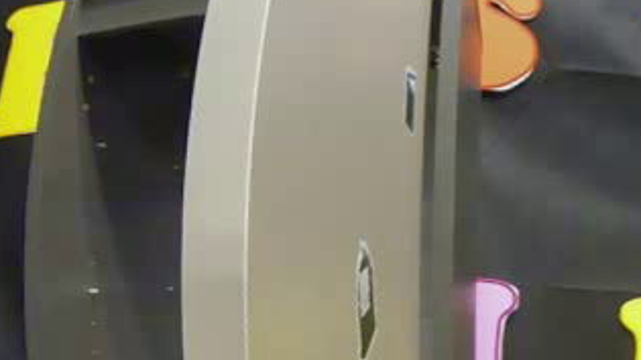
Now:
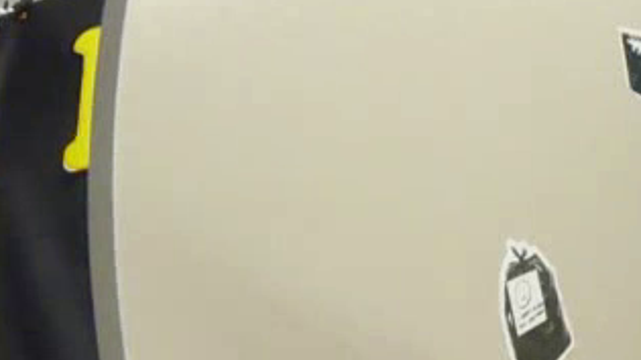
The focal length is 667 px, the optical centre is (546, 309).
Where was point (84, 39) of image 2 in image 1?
[25, 15]
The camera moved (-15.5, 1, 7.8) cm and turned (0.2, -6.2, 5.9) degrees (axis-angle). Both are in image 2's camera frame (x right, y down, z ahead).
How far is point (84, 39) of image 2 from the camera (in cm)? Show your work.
Match in image 1: (25, 15)
Lens distortion: too large to triangulate
Estimated depth ≈ 88.7 cm
